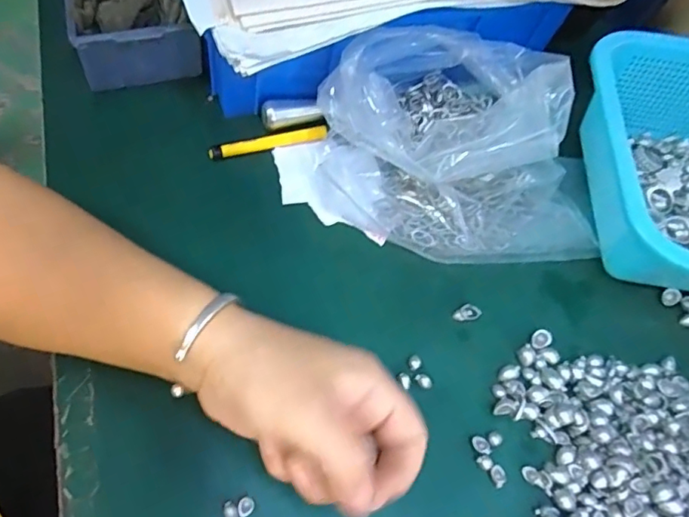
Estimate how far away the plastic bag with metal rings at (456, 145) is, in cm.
34.9
